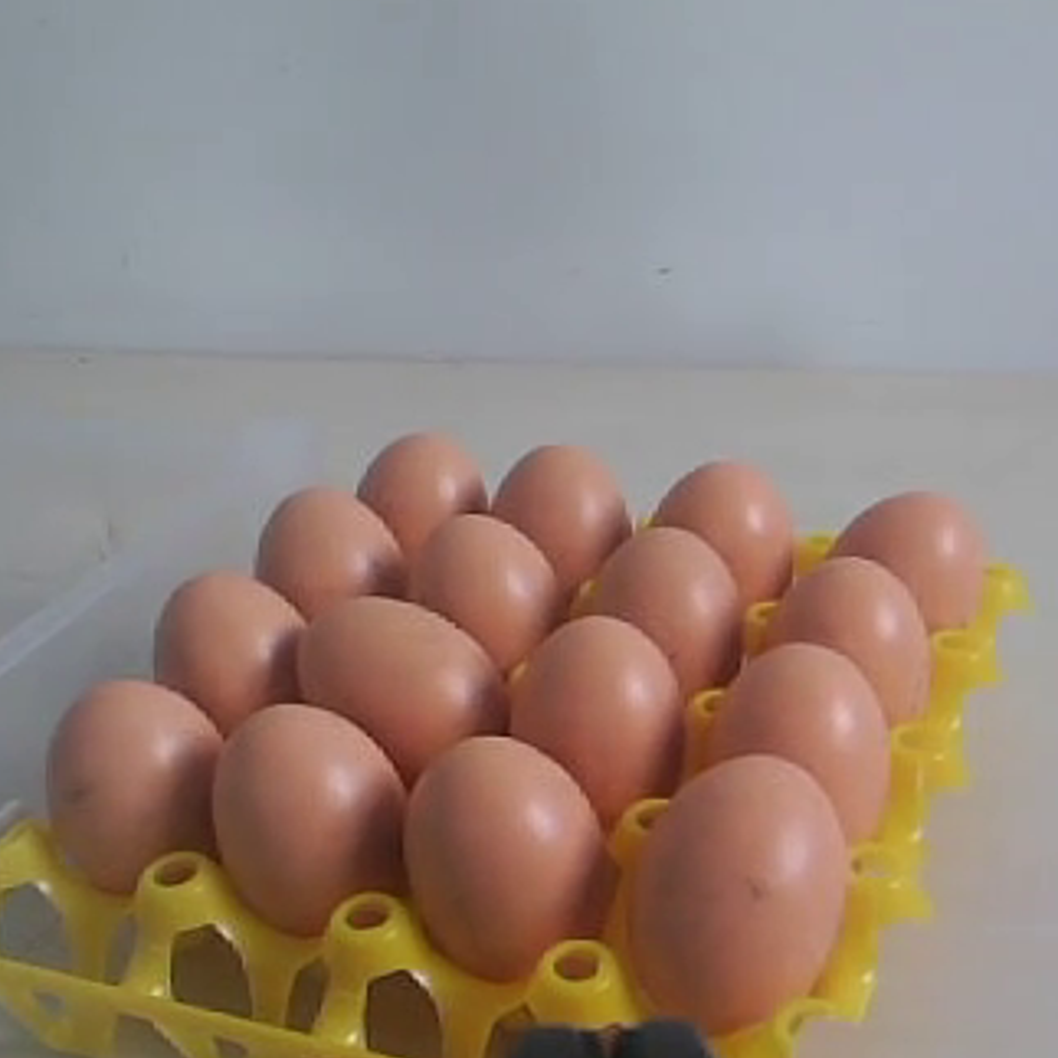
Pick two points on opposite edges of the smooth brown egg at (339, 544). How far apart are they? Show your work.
Real size ~ 3.8 cm
Edges: (258, 567), (391, 531)
Apparent size = sqrt((391 - 258)**2 + (567 - 531)**2) = 138 px
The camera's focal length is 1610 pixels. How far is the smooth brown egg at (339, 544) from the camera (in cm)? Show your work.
Depth = focal length * real size / apparent size = 1610 * 3.8 / 138 = 44.3 cm
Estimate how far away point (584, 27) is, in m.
0.64
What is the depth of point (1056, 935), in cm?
38.9
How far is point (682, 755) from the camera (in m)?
0.38
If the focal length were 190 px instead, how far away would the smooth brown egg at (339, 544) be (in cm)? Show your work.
Depth = focal length * real size / apparent size = 190 * 3.8 / 138 = 5.2 cm
